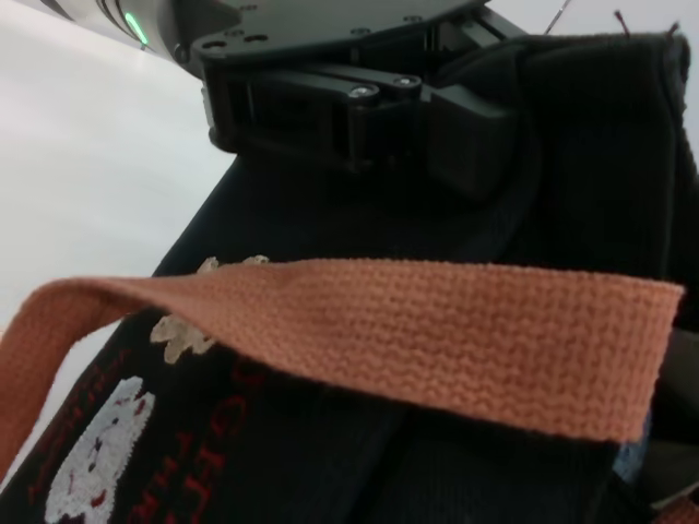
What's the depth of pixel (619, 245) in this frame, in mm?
116 millimetres
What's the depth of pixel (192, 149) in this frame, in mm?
594 millimetres
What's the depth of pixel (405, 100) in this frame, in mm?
134 millimetres
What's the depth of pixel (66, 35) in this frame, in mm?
628 millimetres
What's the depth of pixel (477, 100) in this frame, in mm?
127 millimetres
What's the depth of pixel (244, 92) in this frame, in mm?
150 millimetres
